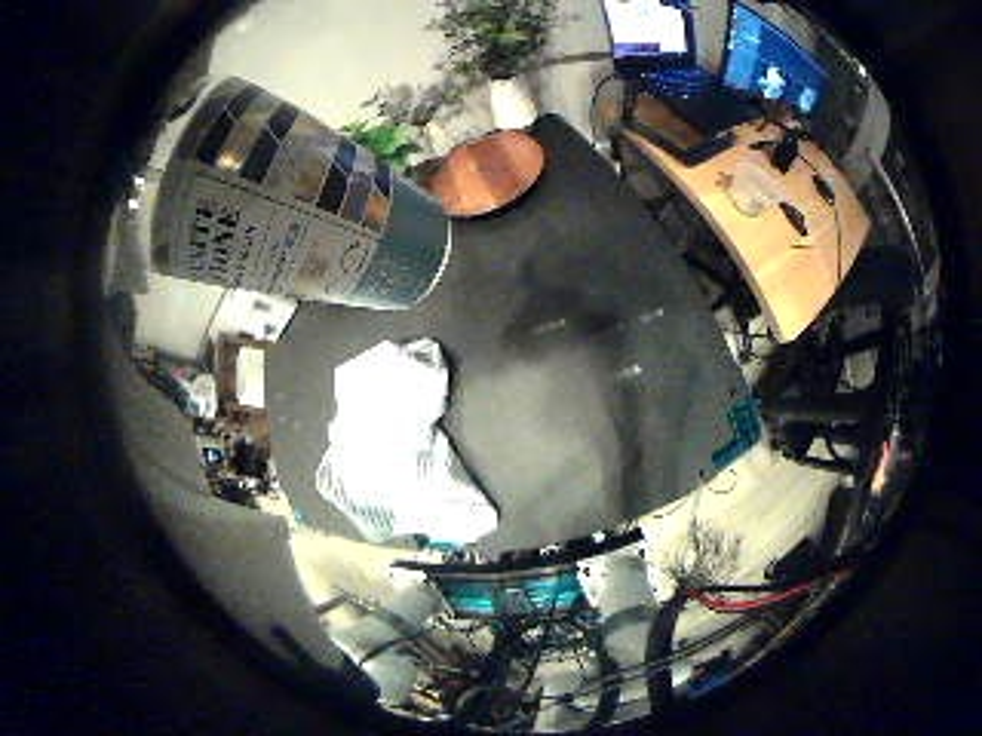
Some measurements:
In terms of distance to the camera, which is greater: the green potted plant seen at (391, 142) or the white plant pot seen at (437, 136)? The white plant pot
